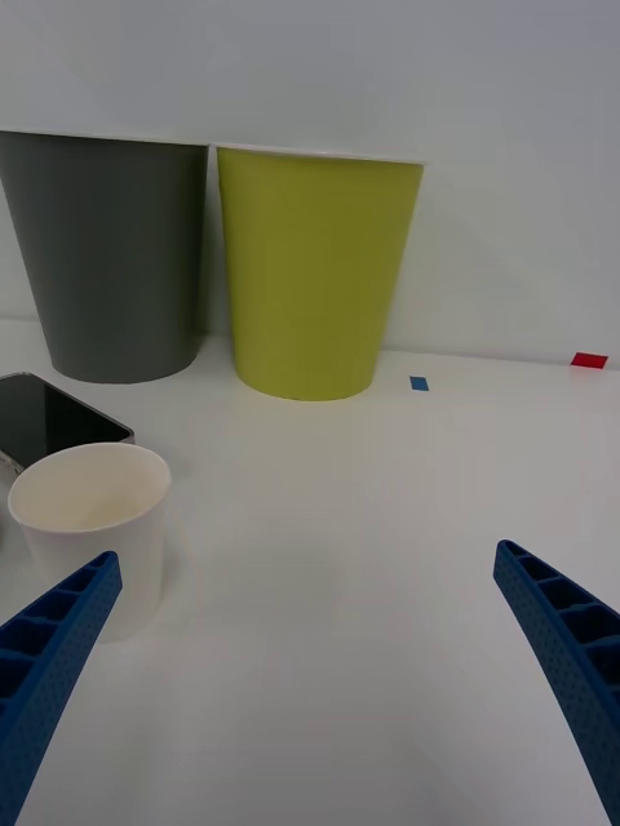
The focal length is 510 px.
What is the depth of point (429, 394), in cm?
56.0
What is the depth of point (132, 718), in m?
0.23
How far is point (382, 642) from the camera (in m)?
0.27
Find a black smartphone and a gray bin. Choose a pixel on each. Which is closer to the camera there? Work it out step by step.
Black smartphone: pixel (32, 420), depth ≈ 37.6 cm
Gray bin: pixel (113, 256), depth ≈ 45.4 cm
Depths: 37.6 < 45.4
Closer to the camera: black smartphone
